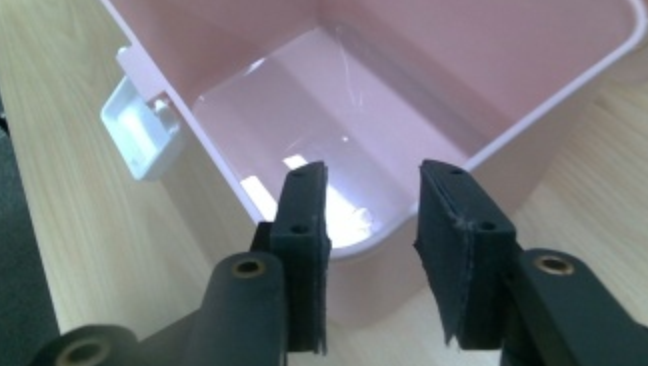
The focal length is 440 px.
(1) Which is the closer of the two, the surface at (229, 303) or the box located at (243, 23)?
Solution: The surface at (229, 303).
